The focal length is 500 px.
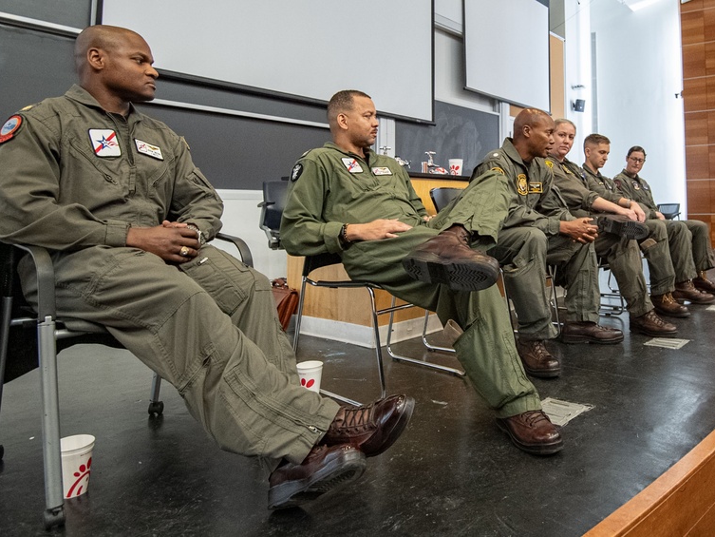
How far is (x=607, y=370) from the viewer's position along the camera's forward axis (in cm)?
183

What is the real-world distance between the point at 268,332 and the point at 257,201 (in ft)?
8.36

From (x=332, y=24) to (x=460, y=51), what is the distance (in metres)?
1.88

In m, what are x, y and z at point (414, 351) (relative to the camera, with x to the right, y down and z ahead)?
(0.27, 0.39, 2.32)

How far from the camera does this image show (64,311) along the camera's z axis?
102cm

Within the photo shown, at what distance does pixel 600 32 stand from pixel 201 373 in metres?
9.28

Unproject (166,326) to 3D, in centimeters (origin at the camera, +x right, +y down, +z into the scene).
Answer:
(-35, 11, 95)

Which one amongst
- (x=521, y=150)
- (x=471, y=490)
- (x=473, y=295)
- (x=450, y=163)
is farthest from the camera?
(x=450, y=163)

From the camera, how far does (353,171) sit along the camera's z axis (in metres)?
1.73

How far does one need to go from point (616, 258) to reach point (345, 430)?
6.83 ft

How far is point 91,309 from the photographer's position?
3.25 ft

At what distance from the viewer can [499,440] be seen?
4.16 ft

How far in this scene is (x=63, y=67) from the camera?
2959mm

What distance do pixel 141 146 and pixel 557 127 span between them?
2.20 meters

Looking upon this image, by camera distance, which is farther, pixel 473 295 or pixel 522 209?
pixel 522 209

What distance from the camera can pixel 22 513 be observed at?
1.01m

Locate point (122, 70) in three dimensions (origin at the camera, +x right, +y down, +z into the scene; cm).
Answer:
(-57, -48, 126)

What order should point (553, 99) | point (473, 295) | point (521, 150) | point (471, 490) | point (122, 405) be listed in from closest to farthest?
1. point (471, 490)
2. point (473, 295)
3. point (122, 405)
4. point (521, 150)
5. point (553, 99)

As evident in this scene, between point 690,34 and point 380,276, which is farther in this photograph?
point 690,34

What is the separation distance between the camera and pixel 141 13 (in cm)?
305

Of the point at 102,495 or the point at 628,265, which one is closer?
the point at 102,495

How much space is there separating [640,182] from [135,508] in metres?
3.71

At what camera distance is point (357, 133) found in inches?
70.8
